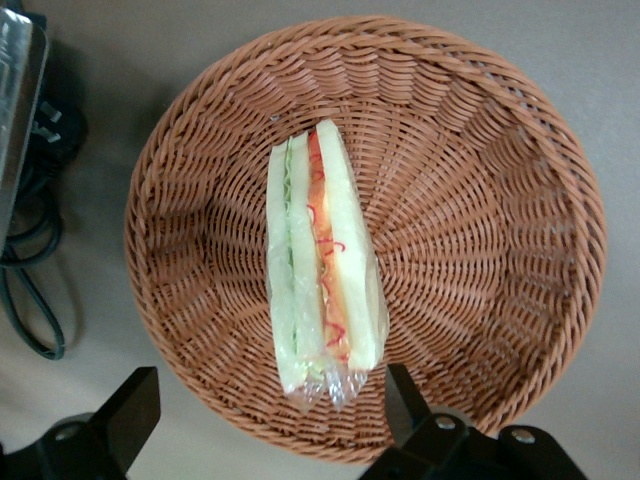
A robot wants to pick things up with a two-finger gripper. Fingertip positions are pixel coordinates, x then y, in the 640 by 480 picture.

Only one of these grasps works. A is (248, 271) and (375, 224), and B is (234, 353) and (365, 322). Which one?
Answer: A

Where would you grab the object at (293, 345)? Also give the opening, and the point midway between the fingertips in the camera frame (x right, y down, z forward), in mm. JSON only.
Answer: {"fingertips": [[251, 306], [392, 273]], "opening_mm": 76, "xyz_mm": [-2, 23, 196]}

